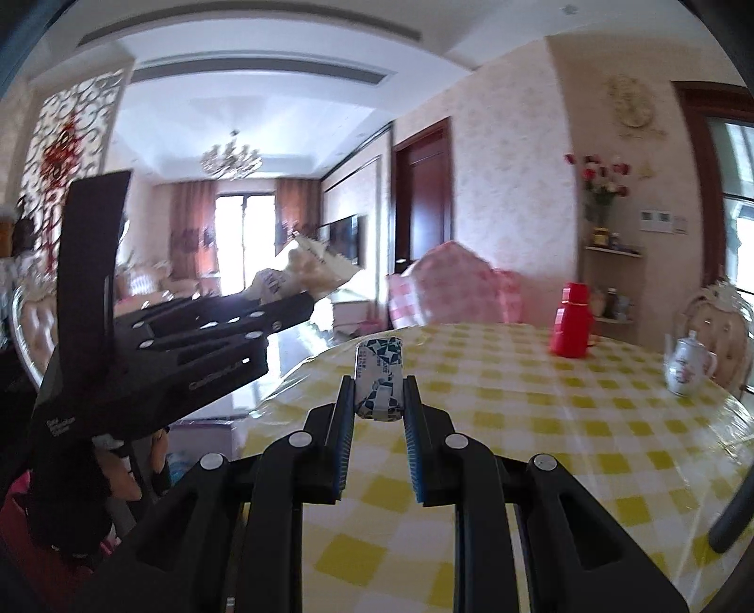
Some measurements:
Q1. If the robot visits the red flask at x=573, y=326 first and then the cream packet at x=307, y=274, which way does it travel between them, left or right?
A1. Left

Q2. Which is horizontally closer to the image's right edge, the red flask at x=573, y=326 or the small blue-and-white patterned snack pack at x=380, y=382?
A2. The red flask

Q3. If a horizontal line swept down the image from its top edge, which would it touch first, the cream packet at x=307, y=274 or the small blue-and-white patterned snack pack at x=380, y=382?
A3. The cream packet

